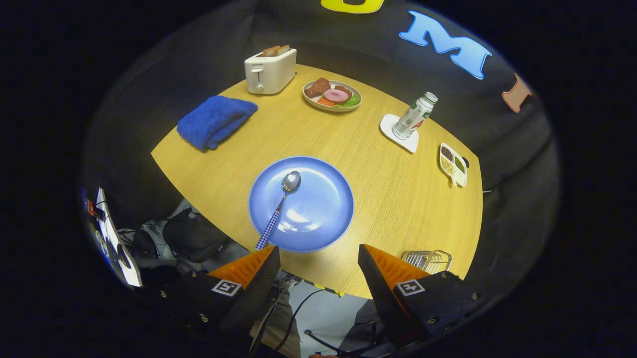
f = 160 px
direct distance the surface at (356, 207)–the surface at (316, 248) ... 5.1 inches
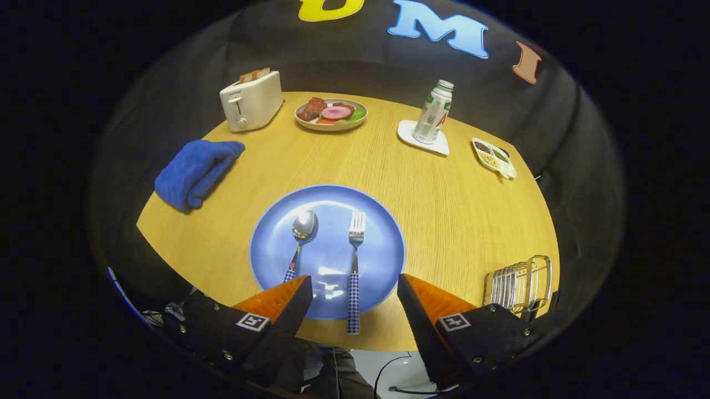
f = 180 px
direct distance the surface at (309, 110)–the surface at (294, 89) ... 13.6 inches
